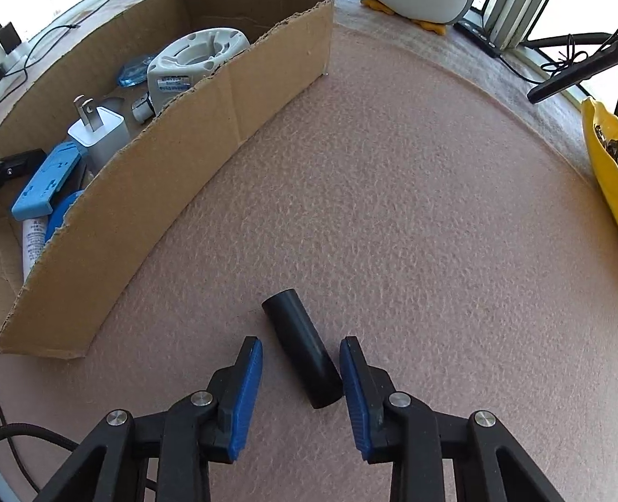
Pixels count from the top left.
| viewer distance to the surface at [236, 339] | 13 cm. |
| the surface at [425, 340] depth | 13 cm. |
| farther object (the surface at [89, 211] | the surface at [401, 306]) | The surface at [401, 306]. |
